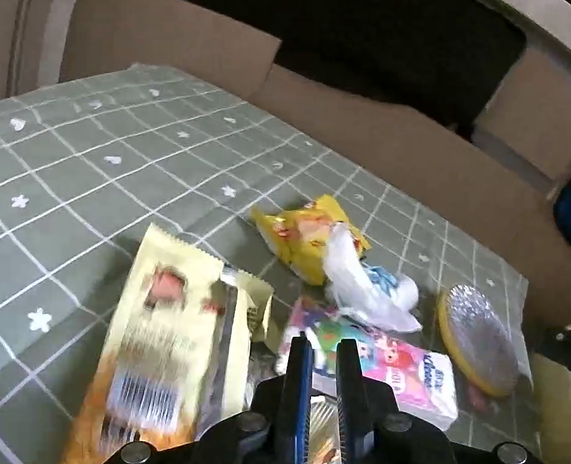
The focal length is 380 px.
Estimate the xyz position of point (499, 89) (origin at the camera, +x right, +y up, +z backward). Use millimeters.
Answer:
(265, 185, -394)

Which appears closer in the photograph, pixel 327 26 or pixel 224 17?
pixel 327 26

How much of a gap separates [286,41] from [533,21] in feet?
1.077

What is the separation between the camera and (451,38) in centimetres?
38.2

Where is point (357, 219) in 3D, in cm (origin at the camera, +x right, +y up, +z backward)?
(7.4, 1.3, -38.3)

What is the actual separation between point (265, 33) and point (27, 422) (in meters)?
0.525

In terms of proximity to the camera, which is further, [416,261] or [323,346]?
[416,261]

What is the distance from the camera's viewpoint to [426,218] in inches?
18.02

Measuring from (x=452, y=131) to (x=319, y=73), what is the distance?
19.4 cm

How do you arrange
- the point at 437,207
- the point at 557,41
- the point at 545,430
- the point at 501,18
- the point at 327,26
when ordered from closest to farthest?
the point at 545,430 → the point at 557,41 → the point at 501,18 → the point at 327,26 → the point at 437,207

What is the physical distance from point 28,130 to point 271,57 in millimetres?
348

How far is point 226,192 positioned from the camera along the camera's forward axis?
0.320 m

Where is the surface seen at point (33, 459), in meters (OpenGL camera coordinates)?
(-0.107, -0.090, -0.106)

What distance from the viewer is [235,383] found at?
0.171m

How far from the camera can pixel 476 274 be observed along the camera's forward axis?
1.322 feet

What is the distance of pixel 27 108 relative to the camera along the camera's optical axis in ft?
0.956

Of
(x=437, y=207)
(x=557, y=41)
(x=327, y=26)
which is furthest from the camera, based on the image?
(x=437, y=207)

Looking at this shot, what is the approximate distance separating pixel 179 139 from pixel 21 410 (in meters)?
0.295

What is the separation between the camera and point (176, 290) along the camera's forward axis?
0.201 m

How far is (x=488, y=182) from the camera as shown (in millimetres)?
449

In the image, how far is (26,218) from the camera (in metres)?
0.204

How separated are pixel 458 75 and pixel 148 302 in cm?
42.2

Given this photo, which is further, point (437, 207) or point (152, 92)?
point (437, 207)
